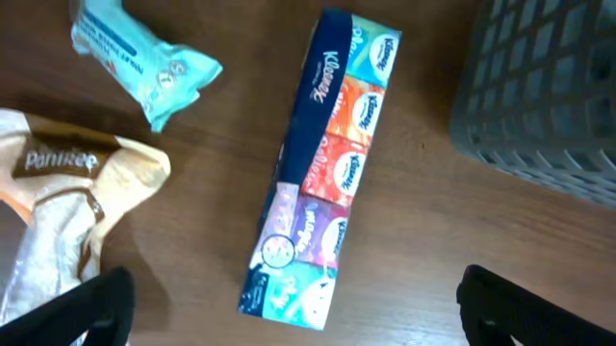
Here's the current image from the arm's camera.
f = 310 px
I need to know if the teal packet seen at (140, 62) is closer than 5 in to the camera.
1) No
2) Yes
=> 1
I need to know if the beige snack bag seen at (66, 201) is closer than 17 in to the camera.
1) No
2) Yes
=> 2
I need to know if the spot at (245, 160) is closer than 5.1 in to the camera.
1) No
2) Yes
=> 1
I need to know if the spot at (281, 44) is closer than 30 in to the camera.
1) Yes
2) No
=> 1
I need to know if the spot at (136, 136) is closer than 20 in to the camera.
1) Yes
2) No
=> 1
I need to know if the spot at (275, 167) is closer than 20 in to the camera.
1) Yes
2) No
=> 1
